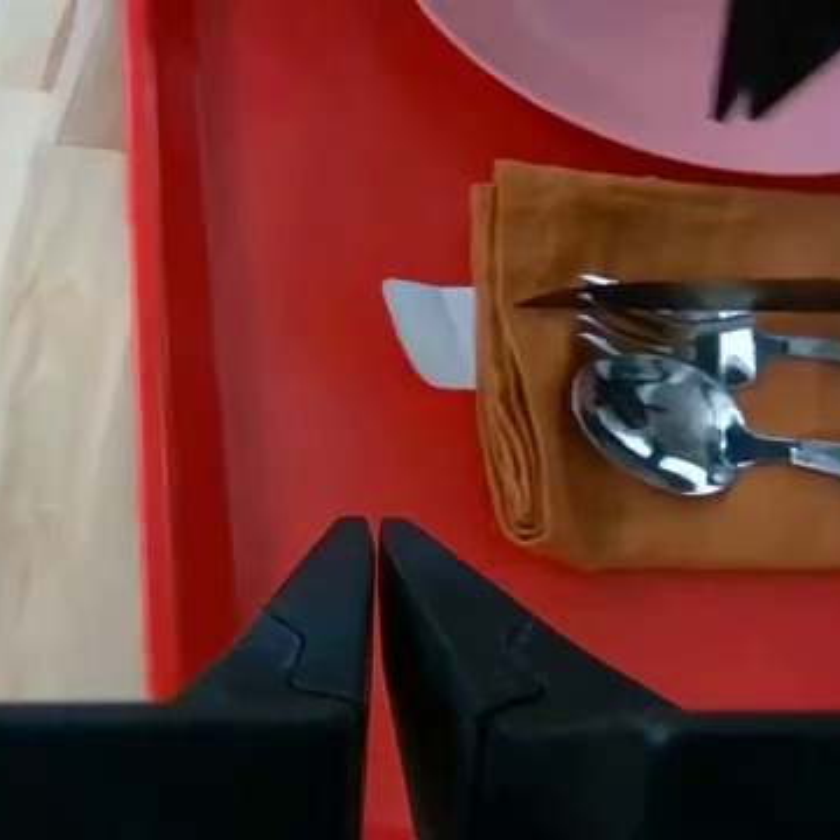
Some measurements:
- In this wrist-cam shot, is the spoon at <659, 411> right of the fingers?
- Yes.
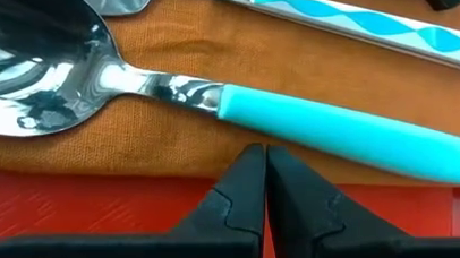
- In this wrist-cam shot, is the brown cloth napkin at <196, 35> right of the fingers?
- No.
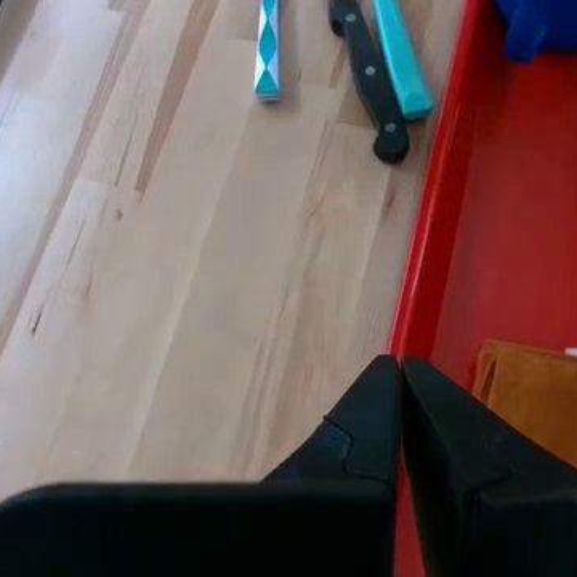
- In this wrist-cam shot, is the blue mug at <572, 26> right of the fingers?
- Yes.
